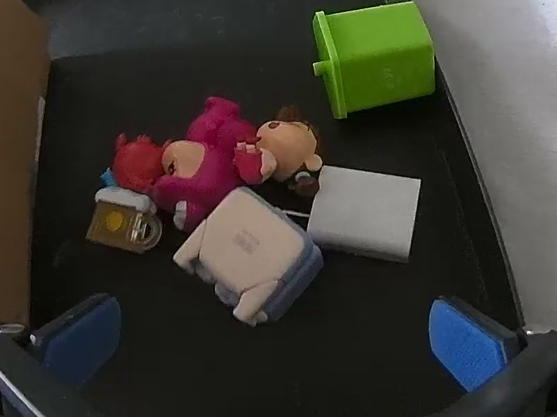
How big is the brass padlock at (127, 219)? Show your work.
True size: about 2.9 cm
Endpoints: (120, 249), (134, 191)
Size in the image = sqrt((134 - 120)^2 + (249 - 191)^2) = 60 px
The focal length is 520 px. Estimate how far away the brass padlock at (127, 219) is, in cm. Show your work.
Depth = focal length * true size / size in the image = 520 * 2.9 / 60 = 25.1 cm
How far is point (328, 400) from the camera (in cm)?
20.9
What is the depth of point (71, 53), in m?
0.329
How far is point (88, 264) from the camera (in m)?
0.259
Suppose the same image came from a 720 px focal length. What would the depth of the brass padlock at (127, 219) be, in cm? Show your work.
Depth = focal length * true size / size in the image = 720 * 2.9 / 60 = 34.8 cm
